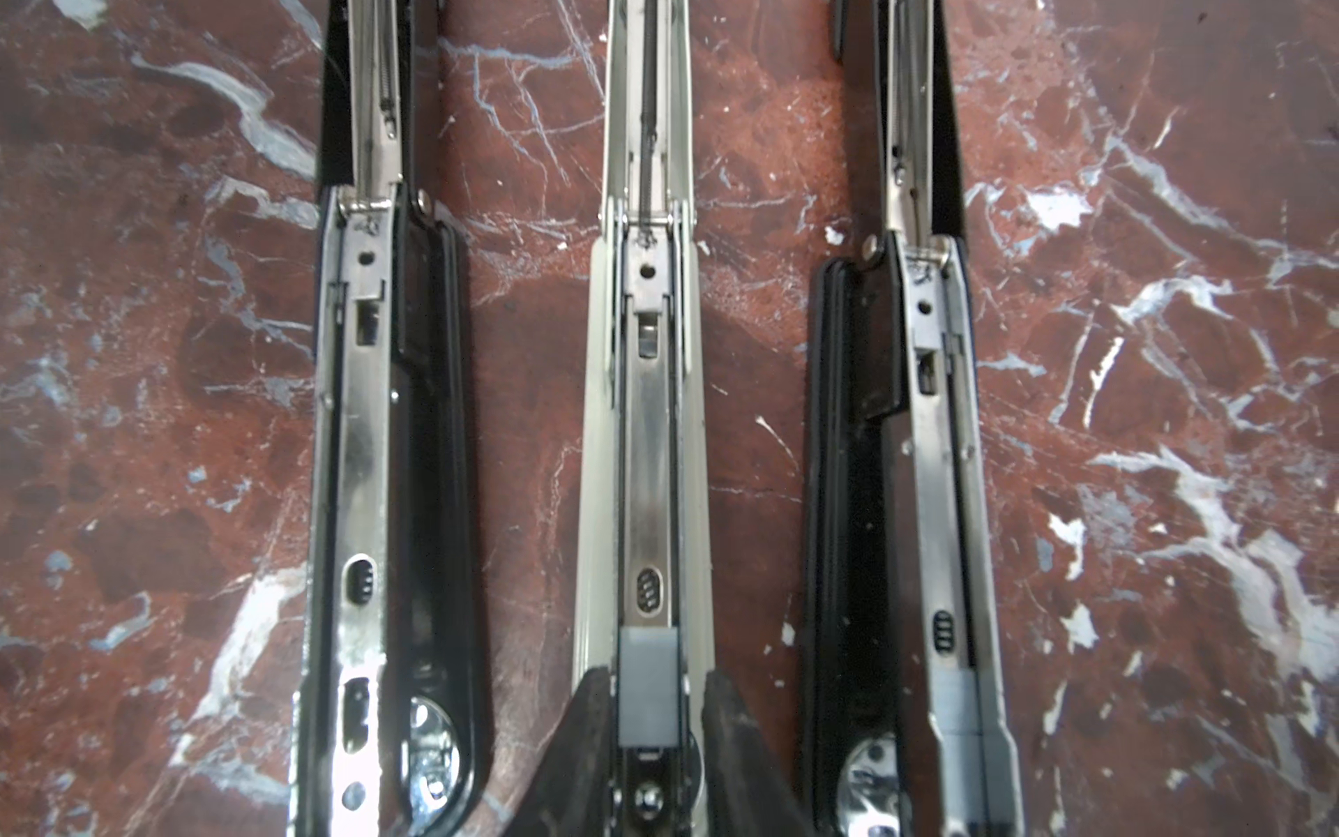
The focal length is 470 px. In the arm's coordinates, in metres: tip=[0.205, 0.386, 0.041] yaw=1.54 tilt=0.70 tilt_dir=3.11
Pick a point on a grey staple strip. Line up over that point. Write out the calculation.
Grey staple strip: pixel (647, 702)
Spot straight below the gripper: (646, 690)
Error right in the image: about 0.000 m
Error up in the image: about 0.000 m
Image right, in the arm's axes = (cos(yaw), sin(yaw)) = (cos(1.54), sin(1.54)) = (0.031, 1.000)
Image up, in the arm's axes = (-sin(yaw), cos(yaw)) = (-1.000, 0.031)
Move = error right * image right + error up * image up = 0.000 * (0.031, 1.000) + 0.000 * (-1.000, 0.031) = (0.000, 0.000) m
New position = tip + move = (0.205, 0.386) + (0.000, 0.000) = (0.205, 0.386) m
Distance to move = sqrt(0.000^2 + 0.000^2) = 0.000 m
Already lined up (within 0.02 m)? 0.000 < 0.02, so yes
